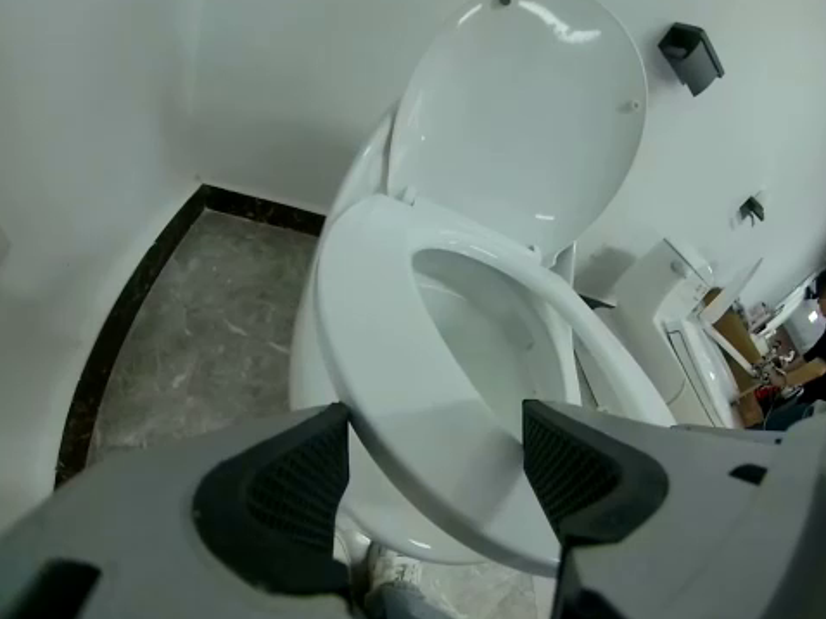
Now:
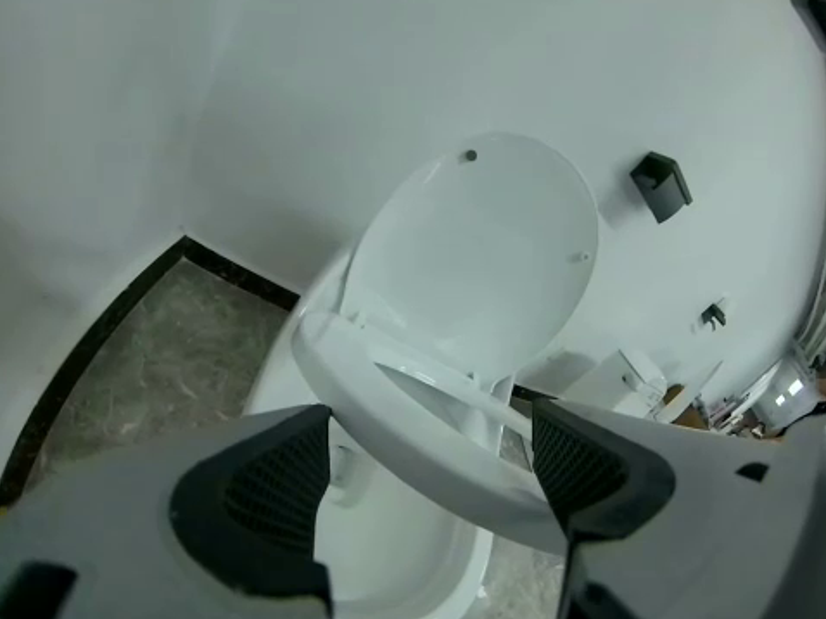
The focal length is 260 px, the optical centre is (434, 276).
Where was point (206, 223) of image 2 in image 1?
[222, 167]
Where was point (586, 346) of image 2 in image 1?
[627, 241]
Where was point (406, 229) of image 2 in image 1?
[447, 84]
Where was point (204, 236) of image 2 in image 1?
[223, 179]
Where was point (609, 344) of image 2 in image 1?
[650, 237]
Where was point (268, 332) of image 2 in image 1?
[306, 259]
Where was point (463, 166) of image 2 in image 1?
[497, 12]
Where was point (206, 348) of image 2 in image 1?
[247, 286]
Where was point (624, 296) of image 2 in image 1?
[663, 183]
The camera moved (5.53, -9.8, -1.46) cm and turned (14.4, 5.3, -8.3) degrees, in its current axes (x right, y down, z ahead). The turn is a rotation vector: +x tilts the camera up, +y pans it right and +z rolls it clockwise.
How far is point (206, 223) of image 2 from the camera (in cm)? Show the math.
Same point in image 1: (222, 167)
Lens distortion: too large to triangulate
Estimated depth: about 61.9 cm
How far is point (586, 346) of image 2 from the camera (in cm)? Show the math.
Same point in image 1: (627, 241)
Lens distortion: too large to triangulate
Estimated depth: about 107.5 cm
